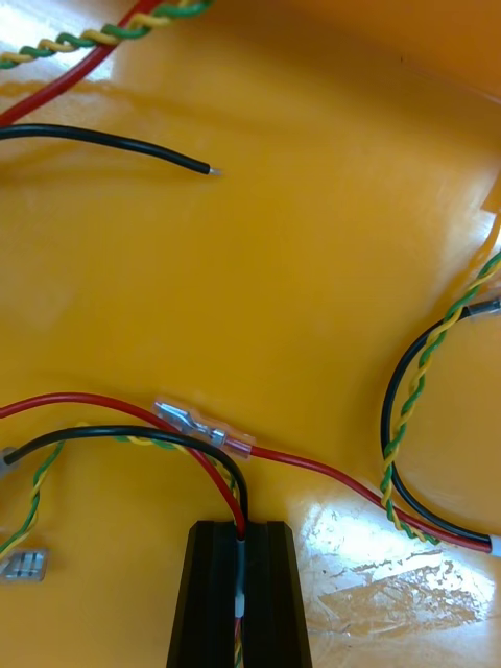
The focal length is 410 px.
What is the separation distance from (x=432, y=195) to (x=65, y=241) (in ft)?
0.236

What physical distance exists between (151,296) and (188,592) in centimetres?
5.9

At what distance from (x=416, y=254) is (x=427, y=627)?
98 mm

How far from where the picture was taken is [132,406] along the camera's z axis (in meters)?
0.089

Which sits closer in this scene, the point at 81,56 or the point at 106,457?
the point at 81,56

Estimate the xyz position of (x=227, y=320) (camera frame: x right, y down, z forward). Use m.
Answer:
(-0.003, -0.003, 0.085)

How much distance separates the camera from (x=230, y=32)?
0.234ft

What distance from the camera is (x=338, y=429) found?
92 millimetres

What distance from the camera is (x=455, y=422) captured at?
0.091 meters

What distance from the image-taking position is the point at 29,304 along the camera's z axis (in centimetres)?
8.5

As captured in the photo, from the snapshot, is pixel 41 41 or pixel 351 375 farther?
pixel 351 375

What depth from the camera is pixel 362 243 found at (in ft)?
0.265

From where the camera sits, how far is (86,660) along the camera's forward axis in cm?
11.2

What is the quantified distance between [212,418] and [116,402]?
2.1 centimetres

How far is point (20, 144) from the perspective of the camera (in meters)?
0.076

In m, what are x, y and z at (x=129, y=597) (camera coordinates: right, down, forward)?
(-0.029, 0.068, 0.105)

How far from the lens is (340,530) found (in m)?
0.099

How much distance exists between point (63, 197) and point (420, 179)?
0.224 ft

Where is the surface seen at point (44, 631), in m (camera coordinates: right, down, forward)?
(-0.053, 0.080, 0.109)

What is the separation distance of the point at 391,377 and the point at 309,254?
3.2cm
